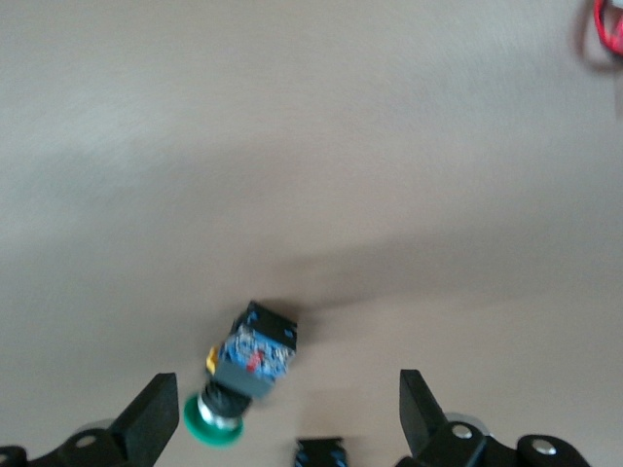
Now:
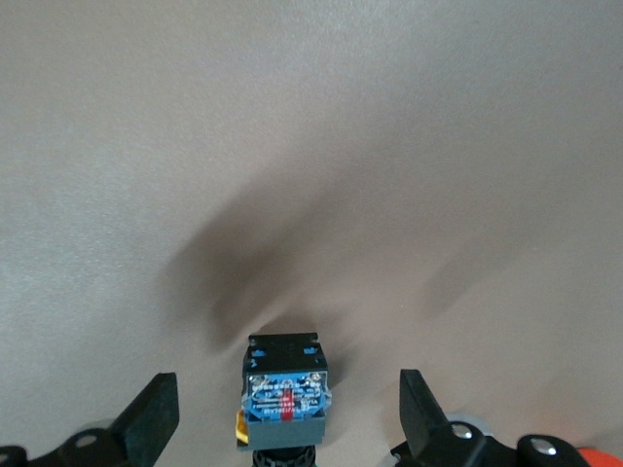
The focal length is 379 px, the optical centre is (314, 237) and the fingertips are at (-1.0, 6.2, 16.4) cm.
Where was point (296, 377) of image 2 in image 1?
[272, 345]
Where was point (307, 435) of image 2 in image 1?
[256, 388]
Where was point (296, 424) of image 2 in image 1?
[253, 378]
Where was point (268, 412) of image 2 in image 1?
[240, 358]
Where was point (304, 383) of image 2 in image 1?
[274, 353]
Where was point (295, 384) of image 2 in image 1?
[268, 350]
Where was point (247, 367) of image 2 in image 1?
[243, 319]
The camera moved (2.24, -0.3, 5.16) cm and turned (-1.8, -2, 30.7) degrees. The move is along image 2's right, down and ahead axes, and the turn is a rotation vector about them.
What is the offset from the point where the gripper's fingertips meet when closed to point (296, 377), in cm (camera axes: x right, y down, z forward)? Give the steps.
Match in image 1: (272, 345)
Lens distortion: small
With the camera's turn undone = (272, 345) rotated by (1.8, 2, -30.7) degrees = (342, 335)
Shift in x = 342 - 296 = 46 px
Pixels from centre = 342 - 314 = 28 px
Depth = (focal length · move right - pixels from centre · move ahead) / shift = (379 · 2.24 - 28 · 5.16) / 46 = (848.96 - 144.48) / 46 = 704.48 / 46 = 15.3 cm
Right of the camera = (x - centre x) · depth / focal length = (296 - 314) · 15.3 / 379 = -0.7 cm
Down from the camera = (y - centre y) · depth / focal length = (377 - 237) · 15.3 / 379 = 5.7 cm
From the fingertips = (right, down, depth) - fingertips = (-0.7, 5.7, 15.3) - (-1.0, 6.2, 16.4) = (0.3, -0.5, -1.1) cm
Would closing now pinch that exact spot? yes
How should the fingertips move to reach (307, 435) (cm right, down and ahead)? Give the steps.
Match in image 1: (256, 388)
Lens distortion: small
With the camera's turn undone = (256, 388) rotated by (1.8, 2, -30.7) degrees = (350, 380)
Shift in y = 380 - 435 = -55 px
Pixels from centre = 380 - 237 = 143 px
Depth = (focal length · move down - pixels from centre · move ahead) / shift = (379 · (-0.3) - 143 · 5.16) / (-55) = (-113.7 - 737.88) / (-55) = -851.58 / (-55) = 15.5 cm
Right of the camera = (x - centre x) · depth / focal length = (307 - 314) · 15.5 / 379 = -0.3 cm
Down from the camera = (y - centre y) · depth / focal length = (435 - 237) · 15.5 / 379 = 8.1 cm
From the fingertips = (right, down, depth) - fingertips = (-0.3, 8.1, 15.5) - (-1.0, 6.2, 16.4) = (0.7, 1.9, -0.9) cm
Would closing now pinch that exact spot? no
